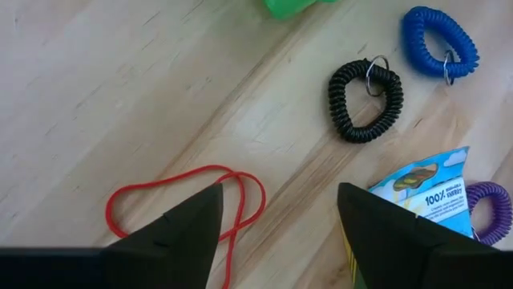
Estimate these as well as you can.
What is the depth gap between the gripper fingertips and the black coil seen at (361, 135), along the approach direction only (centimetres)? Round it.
Approximately 5 cm

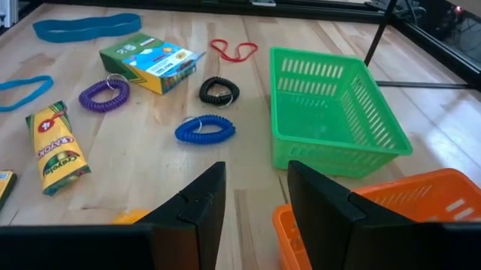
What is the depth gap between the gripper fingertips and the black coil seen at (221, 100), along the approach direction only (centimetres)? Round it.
Approximately 19 cm

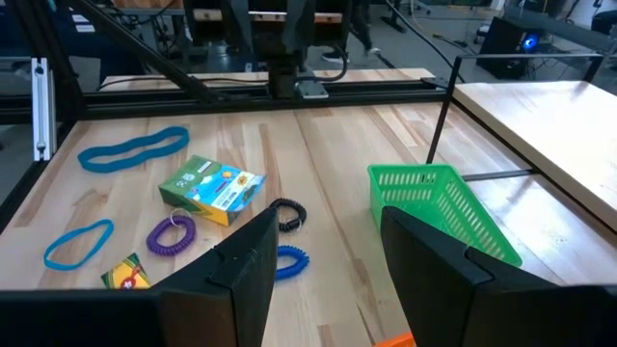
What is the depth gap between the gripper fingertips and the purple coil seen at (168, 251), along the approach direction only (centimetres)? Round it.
Approximately 19 cm

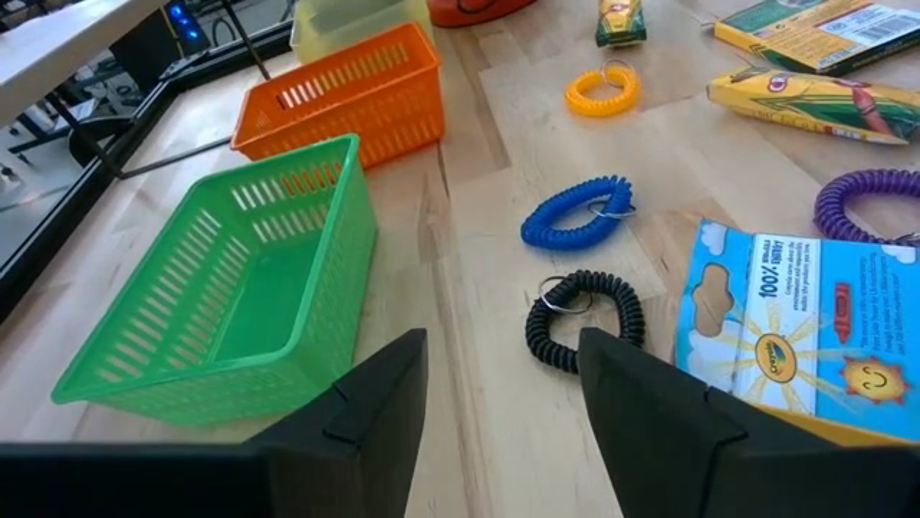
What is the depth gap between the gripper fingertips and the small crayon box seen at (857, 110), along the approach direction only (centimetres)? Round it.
Approximately 13 cm

